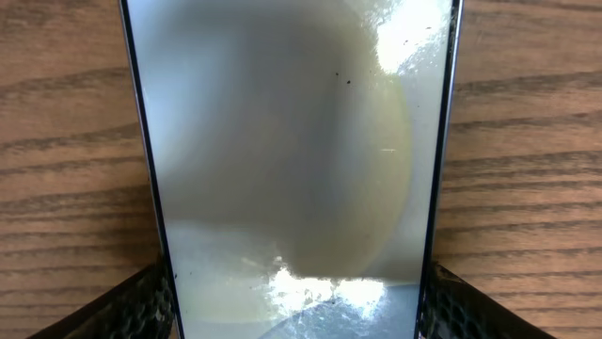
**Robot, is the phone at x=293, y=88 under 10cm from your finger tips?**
yes

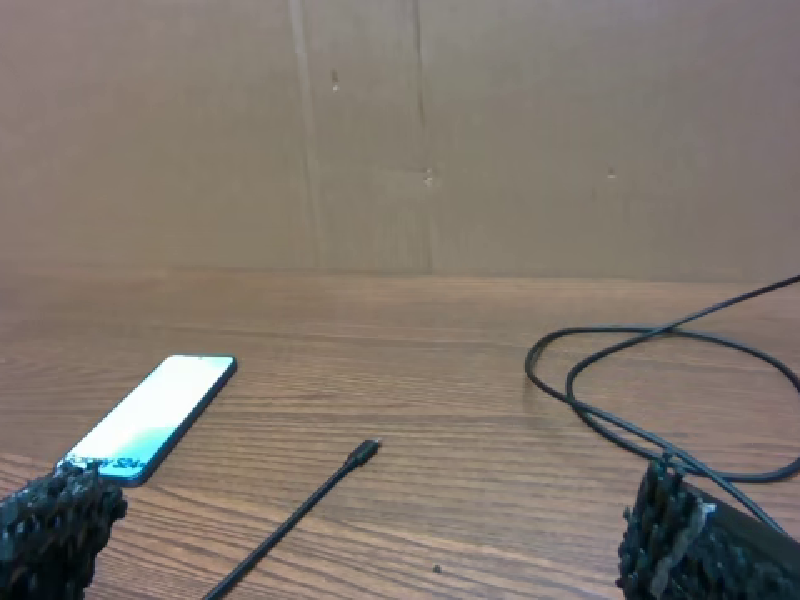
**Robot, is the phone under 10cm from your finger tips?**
no

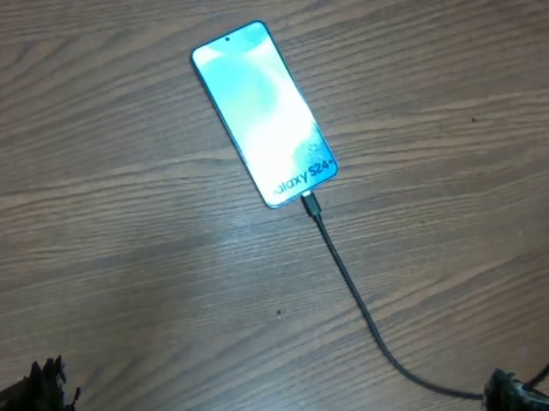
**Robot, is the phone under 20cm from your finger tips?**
no

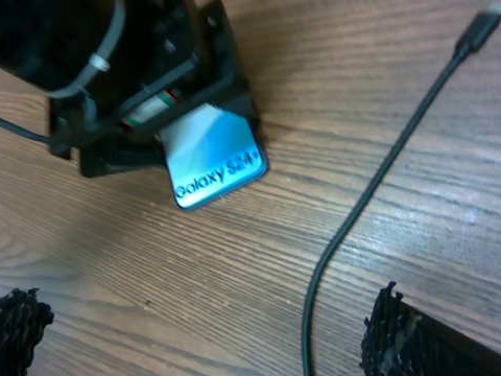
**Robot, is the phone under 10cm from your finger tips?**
no

